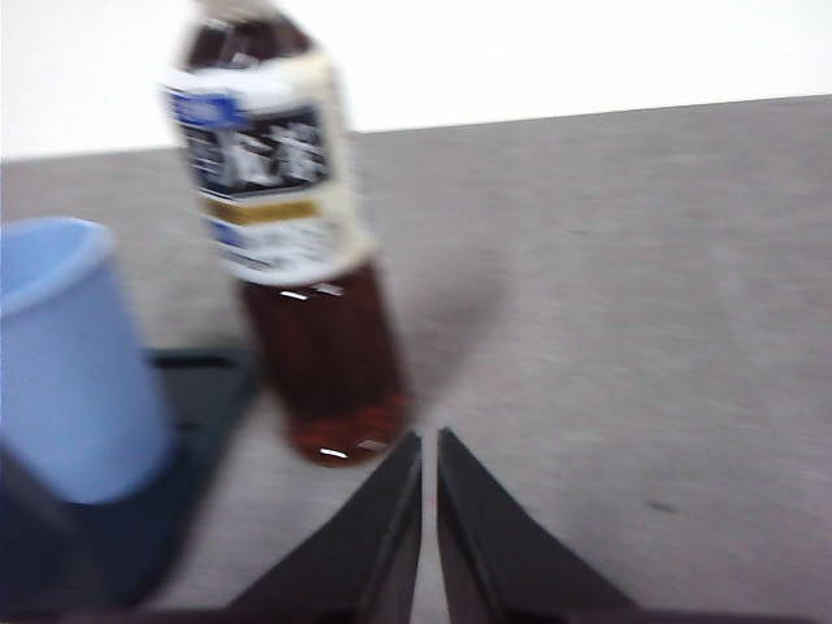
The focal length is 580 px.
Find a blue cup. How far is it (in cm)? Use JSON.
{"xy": [85, 419], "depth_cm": 23.9}
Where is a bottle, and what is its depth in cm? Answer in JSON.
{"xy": [252, 94], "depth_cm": 18.4}
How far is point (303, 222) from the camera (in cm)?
20.7
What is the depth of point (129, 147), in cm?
70.6
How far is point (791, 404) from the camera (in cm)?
27.6
